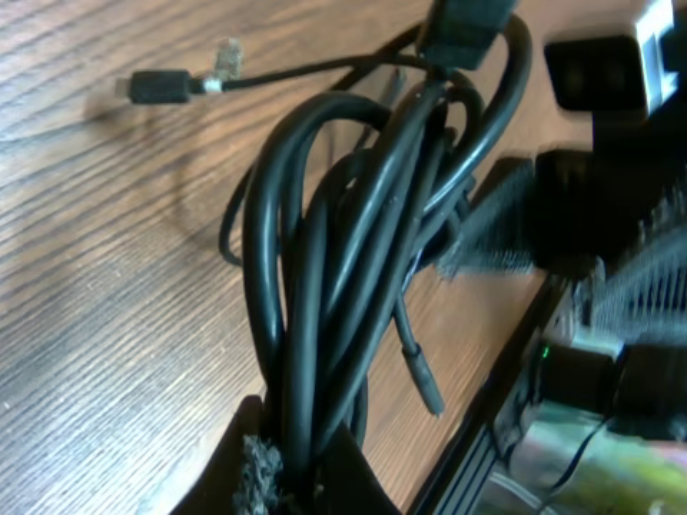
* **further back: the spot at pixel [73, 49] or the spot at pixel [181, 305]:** the spot at pixel [181, 305]
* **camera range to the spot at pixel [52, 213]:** 0.172 metres
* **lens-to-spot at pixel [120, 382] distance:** 0.197 metres
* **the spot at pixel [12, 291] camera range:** 0.163 metres
